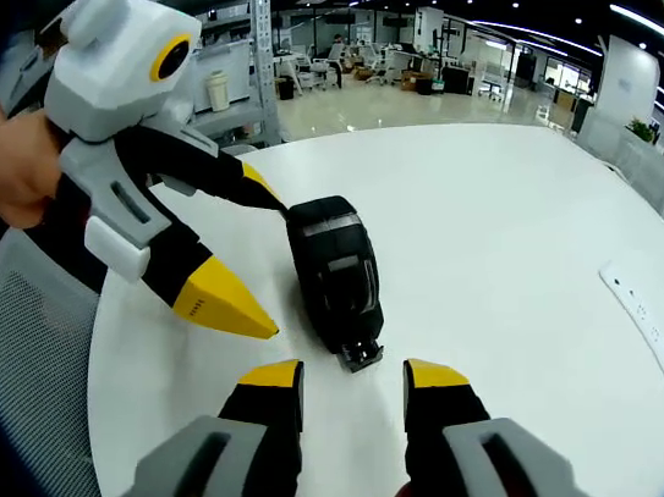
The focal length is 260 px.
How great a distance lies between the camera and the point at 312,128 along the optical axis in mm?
2604

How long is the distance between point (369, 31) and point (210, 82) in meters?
5.625

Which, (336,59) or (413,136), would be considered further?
(336,59)

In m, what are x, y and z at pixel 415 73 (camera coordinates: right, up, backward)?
(1.424, 3.157, -3.710)

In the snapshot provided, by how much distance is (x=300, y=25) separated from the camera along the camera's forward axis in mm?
3888

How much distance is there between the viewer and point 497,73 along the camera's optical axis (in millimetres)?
3893

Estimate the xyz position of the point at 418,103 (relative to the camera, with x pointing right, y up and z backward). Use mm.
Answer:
(1281, 2227, -3339)

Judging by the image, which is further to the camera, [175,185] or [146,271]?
[175,185]

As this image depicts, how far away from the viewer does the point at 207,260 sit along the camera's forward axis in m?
0.101

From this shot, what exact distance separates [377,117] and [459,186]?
288.8 centimetres

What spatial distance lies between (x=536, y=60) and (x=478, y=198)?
670.0cm

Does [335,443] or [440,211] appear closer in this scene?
[335,443]

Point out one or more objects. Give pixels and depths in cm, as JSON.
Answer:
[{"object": "case", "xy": [336, 271], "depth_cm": 13.8}]

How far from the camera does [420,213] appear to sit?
279 millimetres

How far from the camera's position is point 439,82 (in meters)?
3.656

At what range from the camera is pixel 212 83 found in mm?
727

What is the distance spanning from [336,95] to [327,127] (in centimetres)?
157.9

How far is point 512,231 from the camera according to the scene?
24.9 cm
